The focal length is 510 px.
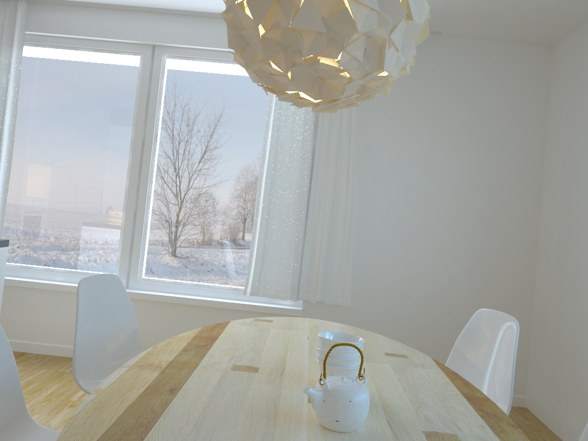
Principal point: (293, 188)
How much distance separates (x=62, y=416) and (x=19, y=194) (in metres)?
1.92

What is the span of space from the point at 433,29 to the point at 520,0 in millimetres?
711

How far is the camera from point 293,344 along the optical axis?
2066 mm

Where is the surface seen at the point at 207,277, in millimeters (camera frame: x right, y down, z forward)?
(-675, 688, 3946)

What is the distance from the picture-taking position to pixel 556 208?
3.56 meters

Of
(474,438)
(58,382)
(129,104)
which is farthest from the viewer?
(129,104)

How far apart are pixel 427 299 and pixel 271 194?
1.41 m

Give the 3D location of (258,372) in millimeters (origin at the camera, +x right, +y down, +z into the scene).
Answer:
(-118, 607, 1678)

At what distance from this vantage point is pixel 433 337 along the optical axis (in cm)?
378

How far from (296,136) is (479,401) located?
2505 mm

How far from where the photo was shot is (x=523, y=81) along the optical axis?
152 inches

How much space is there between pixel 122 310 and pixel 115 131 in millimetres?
2035

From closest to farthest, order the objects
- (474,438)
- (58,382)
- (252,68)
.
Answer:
(474,438), (252,68), (58,382)

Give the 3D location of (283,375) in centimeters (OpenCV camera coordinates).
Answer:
(-3, 62, 167)

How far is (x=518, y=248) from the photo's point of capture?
3.79 meters

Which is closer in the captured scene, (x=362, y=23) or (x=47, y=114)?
(x=362, y=23)

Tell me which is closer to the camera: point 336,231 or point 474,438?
point 474,438

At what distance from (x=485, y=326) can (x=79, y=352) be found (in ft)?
5.92

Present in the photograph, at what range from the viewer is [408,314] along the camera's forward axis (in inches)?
149

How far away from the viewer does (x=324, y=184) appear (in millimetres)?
3780

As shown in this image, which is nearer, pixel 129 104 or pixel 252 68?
pixel 252 68

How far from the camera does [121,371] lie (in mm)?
1561

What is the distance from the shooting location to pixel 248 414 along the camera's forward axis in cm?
133
